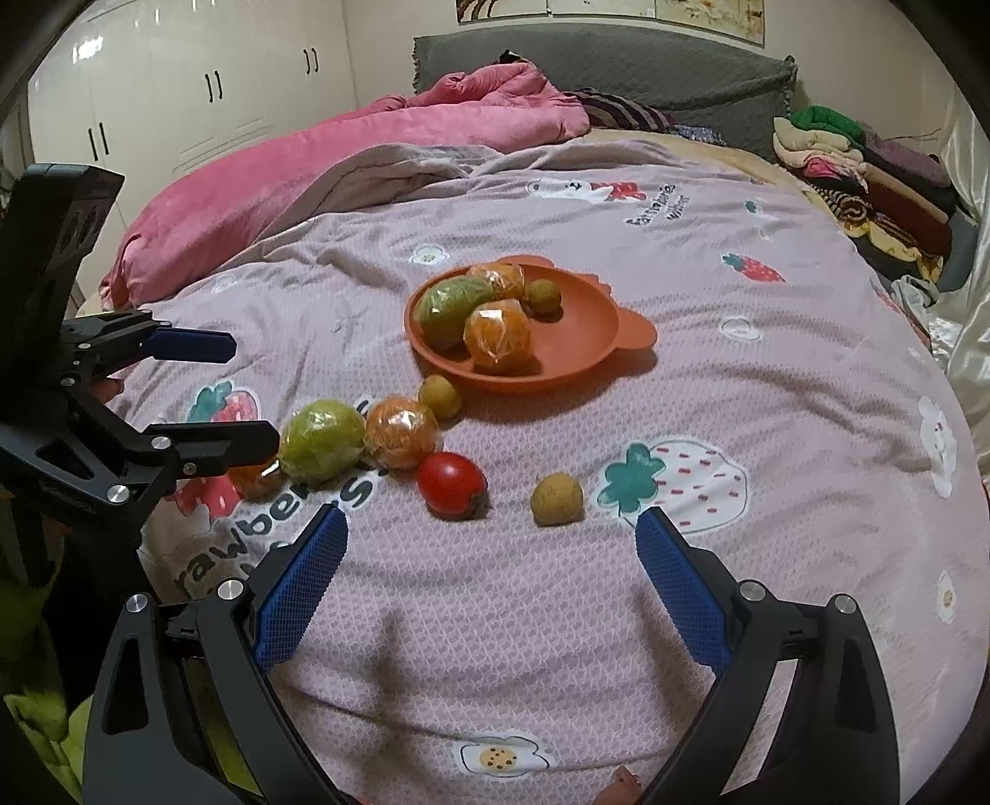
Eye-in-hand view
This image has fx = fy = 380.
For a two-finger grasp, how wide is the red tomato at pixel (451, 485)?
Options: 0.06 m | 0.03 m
0.03 m
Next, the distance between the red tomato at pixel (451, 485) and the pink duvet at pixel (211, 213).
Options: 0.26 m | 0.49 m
0.49 m
